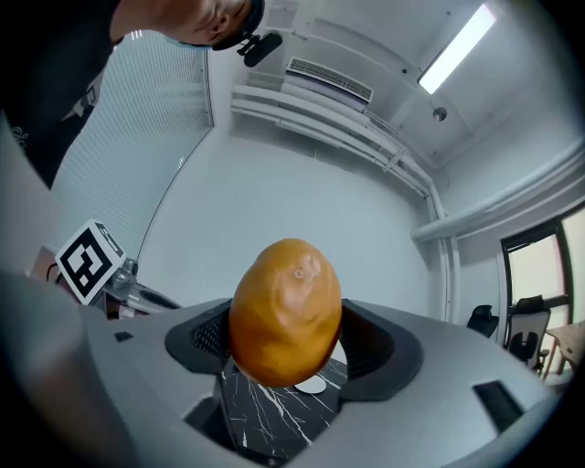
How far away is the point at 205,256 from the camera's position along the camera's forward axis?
0.90m

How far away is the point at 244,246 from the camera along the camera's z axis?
104.0 cm

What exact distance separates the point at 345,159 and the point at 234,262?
75.75 inches

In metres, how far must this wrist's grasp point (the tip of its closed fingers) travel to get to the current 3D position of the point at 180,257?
1.01

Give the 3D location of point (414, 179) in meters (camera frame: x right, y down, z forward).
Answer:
(1.785, -0.779, 1.561)

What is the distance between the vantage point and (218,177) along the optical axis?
3.808ft

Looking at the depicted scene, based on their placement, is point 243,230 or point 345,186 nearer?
point 243,230

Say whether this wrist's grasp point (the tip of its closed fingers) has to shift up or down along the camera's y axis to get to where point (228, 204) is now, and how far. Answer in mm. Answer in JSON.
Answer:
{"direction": "up", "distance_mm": 296}

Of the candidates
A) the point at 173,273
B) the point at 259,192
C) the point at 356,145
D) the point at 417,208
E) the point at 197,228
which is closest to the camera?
the point at 173,273

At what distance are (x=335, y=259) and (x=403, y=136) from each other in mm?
1995

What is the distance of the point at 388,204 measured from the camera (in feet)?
5.64

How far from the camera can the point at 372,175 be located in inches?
72.07

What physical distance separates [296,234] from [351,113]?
1.43 m

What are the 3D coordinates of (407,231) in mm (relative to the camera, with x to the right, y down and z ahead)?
(1654, -14, 1662)

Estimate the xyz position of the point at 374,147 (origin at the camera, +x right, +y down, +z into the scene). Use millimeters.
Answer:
(1050, -1096, 1461)

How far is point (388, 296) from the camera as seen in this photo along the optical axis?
4.139 feet

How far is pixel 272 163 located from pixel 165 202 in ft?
3.56

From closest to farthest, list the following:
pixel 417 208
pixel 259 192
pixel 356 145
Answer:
pixel 259 192
pixel 356 145
pixel 417 208

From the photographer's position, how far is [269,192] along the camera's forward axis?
1271 millimetres

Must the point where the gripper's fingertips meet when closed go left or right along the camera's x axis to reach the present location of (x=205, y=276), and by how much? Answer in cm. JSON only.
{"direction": "left", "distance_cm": 61.1}

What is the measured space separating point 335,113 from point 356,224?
1.22m

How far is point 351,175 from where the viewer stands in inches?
66.03

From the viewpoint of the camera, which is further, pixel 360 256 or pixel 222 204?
pixel 360 256

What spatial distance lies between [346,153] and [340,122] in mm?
695

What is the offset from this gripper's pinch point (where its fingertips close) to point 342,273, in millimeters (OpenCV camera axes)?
(466, 328, 1104)

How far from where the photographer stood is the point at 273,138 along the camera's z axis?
1.55 metres
